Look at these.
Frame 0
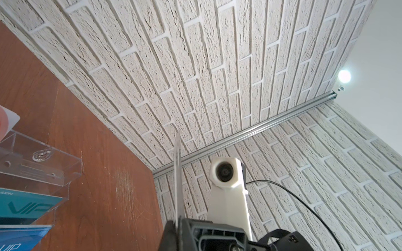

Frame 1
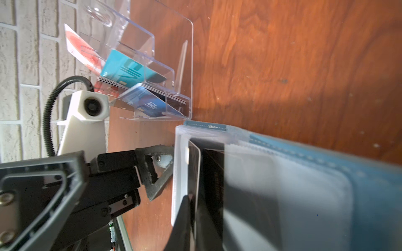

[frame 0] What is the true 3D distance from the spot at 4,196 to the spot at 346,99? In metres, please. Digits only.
1.140
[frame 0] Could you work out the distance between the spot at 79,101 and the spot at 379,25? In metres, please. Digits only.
0.971
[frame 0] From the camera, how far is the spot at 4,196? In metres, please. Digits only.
0.168
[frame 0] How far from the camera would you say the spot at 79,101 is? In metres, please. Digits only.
0.493
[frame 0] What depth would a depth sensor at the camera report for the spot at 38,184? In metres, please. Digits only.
0.212
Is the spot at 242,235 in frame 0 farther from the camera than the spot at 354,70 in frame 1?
Yep
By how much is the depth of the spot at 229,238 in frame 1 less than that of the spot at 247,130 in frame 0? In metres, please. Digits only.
0.885
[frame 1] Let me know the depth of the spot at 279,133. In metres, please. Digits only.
0.089
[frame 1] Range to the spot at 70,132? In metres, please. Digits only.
0.157
